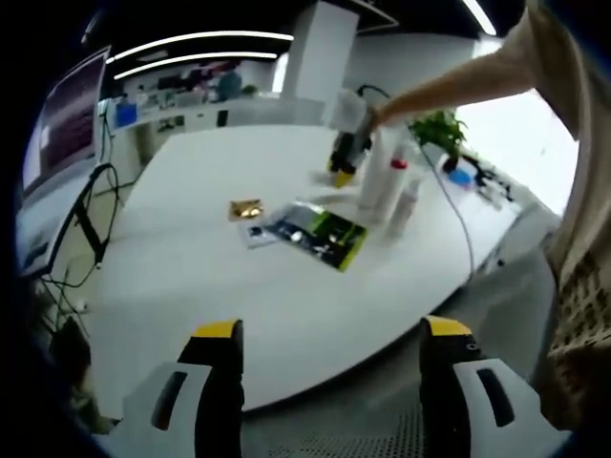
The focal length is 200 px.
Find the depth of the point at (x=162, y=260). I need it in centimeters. 22.6 cm
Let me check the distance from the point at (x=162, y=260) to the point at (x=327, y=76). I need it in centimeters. 294.9 cm
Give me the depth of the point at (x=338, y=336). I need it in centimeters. 20.8 cm
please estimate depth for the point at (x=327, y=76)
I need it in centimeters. 216.5 cm
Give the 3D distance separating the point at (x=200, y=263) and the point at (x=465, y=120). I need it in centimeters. 262.6 cm
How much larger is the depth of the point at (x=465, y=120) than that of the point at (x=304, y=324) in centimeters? 141.8 cm
